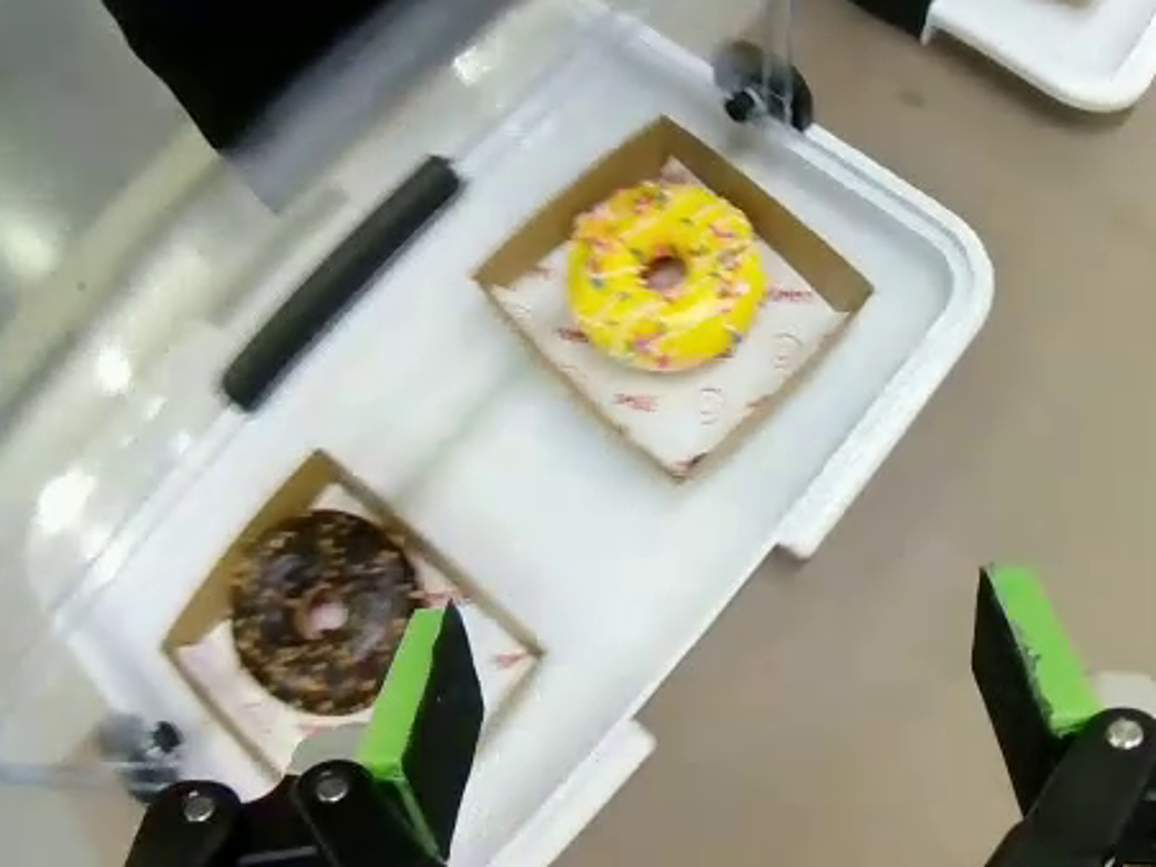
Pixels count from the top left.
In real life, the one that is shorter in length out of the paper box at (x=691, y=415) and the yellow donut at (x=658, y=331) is the yellow donut.
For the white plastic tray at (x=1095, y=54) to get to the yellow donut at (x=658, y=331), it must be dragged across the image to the left.
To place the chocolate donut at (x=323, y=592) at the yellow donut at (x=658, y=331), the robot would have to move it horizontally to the right in the image.
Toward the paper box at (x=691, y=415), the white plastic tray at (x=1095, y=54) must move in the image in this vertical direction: down.
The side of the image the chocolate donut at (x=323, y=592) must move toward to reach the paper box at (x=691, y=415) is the right.
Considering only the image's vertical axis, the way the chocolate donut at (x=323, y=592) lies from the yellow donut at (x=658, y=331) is down.
